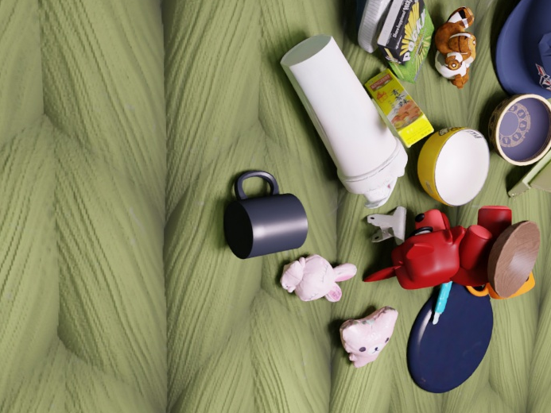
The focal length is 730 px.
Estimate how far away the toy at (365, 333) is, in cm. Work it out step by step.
Opposite edges: (339, 336), (398, 315)
Real size: about 9.2 cm
Size in the image = sqrt((398 - 339)^2 + (336 - 315)^2) = 63 px
Depth = focal length * real size / size in the image = 730 * 9.2 / 63 = 106.6 cm
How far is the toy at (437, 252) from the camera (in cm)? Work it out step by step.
Opposite edges: (363, 279), (511, 211)
Real size: about 23.9 cm
Size in the image = sqrt((511 - 363)^2 + (279 - 211)^2) = 163 px
Depth = focal length * real size / size in the image = 730 * 23.9 / 163 = 107.0 cm
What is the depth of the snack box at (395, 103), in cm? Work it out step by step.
Opposite edges: (374, 76), (421, 139)
Real size: about 10.2 cm
Size in the image = sqrt((421 - 374)^2 + (139 - 76)^2) = 79 px
Depth = focal length * real size / size in the image = 730 * 10.2 / 79 = 94.3 cm
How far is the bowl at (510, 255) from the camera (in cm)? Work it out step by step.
Opposite edges: (526, 220), (497, 298)
Real size: about 11.8 cm
Size in the image = sqrt((526 - 497)^2 + (298 - 220)^2) = 83 px
Depth = focal length * real size / size in the image = 730 * 11.8 / 83 = 103.8 cm
